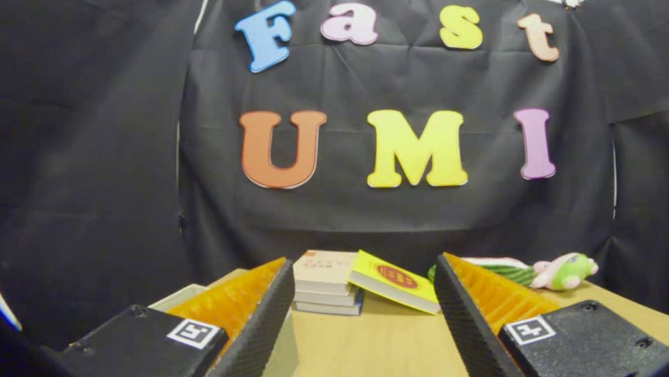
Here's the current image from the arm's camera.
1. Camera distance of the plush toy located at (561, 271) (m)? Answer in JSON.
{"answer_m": 0.591}
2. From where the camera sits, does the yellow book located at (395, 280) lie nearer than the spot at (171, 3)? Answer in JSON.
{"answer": true}
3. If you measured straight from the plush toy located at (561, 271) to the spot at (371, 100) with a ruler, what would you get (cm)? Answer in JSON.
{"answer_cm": 91.8}
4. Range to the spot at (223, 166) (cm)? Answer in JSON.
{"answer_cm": 105.7}
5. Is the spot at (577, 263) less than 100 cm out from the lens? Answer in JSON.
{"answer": true}
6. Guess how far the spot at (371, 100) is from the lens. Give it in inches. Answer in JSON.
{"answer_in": 40.1}
